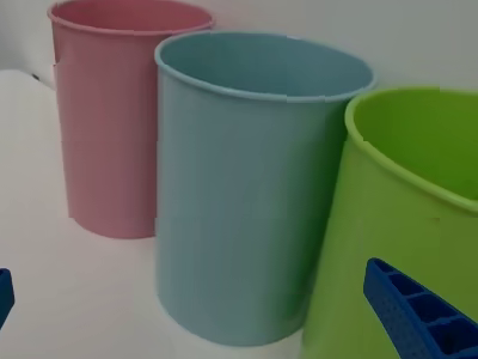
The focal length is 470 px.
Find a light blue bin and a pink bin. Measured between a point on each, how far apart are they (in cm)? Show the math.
Light blue bin: at (250, 153), depth ≈ 30.3 cm
Pink bin: at (106, 73), depth ≈ 41.0 cm
Gap in the image plane ≈ 12.9 cm
Depth gap = 41.0 − 30.3 = 10.7 cm
Straight-line distance = √(gap in the image plane² + depth gap²) = √(12.9² + 10.7²) = 16.8 cm
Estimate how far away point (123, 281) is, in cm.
45.0
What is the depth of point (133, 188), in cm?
47.0
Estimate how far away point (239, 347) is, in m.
0.389
